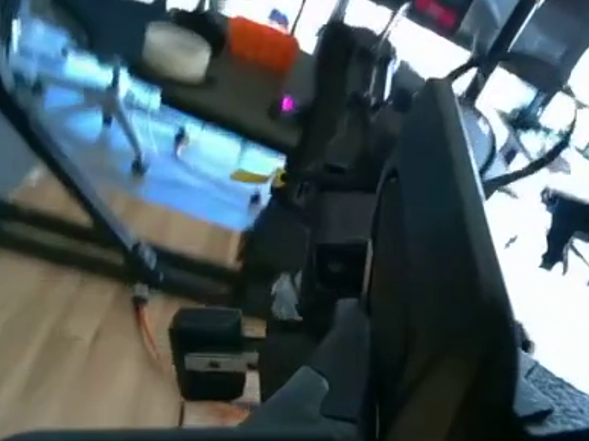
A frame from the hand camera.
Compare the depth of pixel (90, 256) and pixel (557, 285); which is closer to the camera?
pixel (90, 256)
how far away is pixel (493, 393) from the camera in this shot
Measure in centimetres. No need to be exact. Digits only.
6
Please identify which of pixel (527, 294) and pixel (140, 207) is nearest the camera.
pixel (140, 207)
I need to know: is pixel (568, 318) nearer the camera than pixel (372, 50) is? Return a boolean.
false
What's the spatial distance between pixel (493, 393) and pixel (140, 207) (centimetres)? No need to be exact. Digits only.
80
